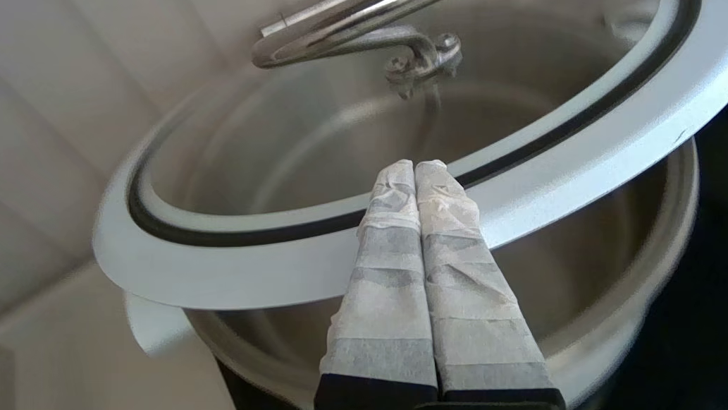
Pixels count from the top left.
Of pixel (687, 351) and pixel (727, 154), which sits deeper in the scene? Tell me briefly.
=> Depth comparison of pixel (687, 351) and pixel (727, 154): the farther is pixel (727, 154).
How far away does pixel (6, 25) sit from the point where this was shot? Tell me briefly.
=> Pixel (6, 25) appears at a camera distance of 31.4 centimetres.
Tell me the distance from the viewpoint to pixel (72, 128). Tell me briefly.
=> Looking through the camera, pixel (72, 128) is about 38.4 centimetres away.
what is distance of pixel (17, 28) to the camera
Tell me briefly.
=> The range from the camera to pixel (17, 28) is 31.8 centimetres.
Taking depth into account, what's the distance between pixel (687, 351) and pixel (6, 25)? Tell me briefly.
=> The distance from pixel (687, 351) to pixel (6, 25) is 49.3 centimetres.
